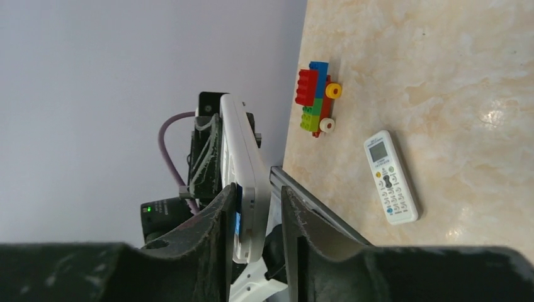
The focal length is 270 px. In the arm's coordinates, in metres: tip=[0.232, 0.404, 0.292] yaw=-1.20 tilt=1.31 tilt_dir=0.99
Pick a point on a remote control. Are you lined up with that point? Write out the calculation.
Remote control: pixel (384, 163)
Going straight down, the gripper lands at: (516, 179)
Gap right in the picture ~ -0.143 m
Gap up in the picture ~ 0.016 m
Picture right, in the arm's axes = (cos(yaw), sin(yaw)) = (cos(-1.20), sin(-1.20)) = (0.362, -0.932)
Picture up, in the arm's axes = (-sin(yaw), cos(yaw)) = (0.932, 0.362)
Move = gap right * picture right + gap up * picture up = -0.143 * (0.362, -0.932) + 0.016 * (0.932, 0.362) = (-0.037, 0.139) m
New position = tip + move = (0.232, 0.404) + (-0.037, 0.139) = (0.195, 0.543) m
Distance to move = sqrt((-0.037)**2 + 0.139**2) = 0.144 m
Lined up (within 0.02 m)? 0.144 >= 0.02, so no
